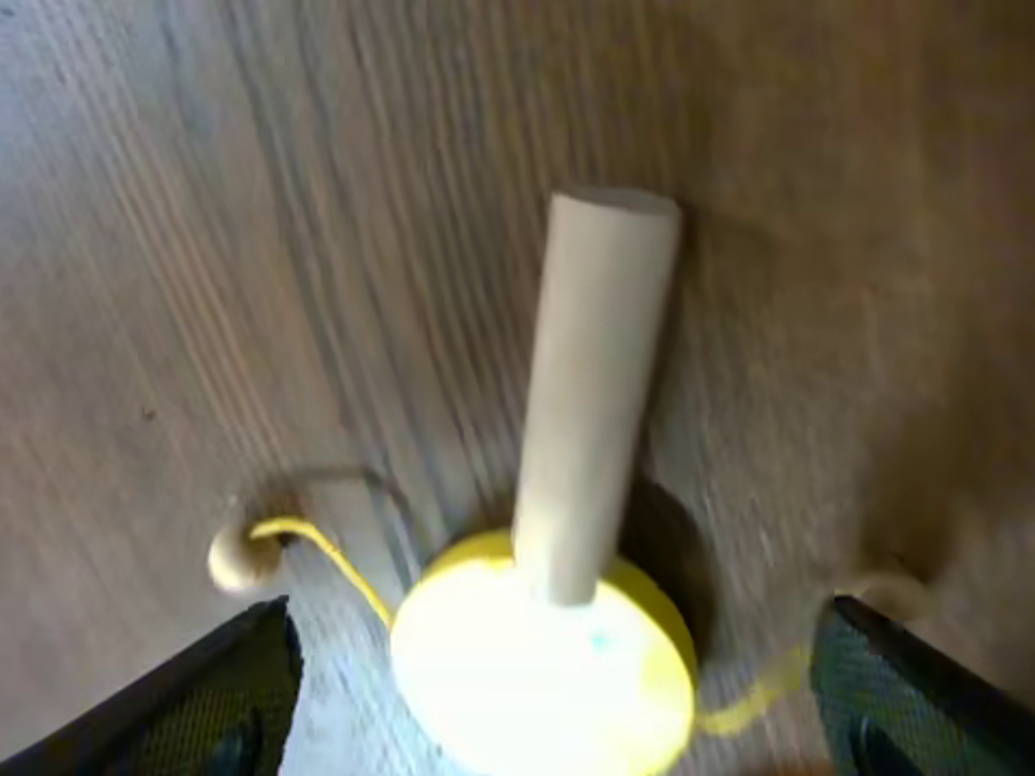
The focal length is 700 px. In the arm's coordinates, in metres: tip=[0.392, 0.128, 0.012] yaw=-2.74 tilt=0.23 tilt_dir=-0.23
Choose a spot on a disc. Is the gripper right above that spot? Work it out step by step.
Disc: pixel (546, 688)
Going straight down, the gripper lands at: (568, 596)
Gap right in the image ~ -0.004 m
Gap up in the image ~ -0.021 m
Image right, in the arm's axes = (cos(yaw), sin(yaw)) = (cos(-2.74), sin(-2.74)) = (-0.920, -0.391)
Image up, in the arm's axes = (-sin(yaw), cos(yaw)) = (0.391, -0.920)
Move = gap right * image right + gap up * image up = -0.004 * (-0.920, -0.391) + (-0.021) * (0.391, -0.920) = (-0.005, 0.021) m
Target = tip + move = (0.392, 0.128) + (-0.005, 0.021) = (0.387, 0.149) m
Distance to move = sqrt((-0.005)**2 + 0.021**2) = 0.022 m
Lined up (within 0.02 m)? 0.022 >= 0.02, so no
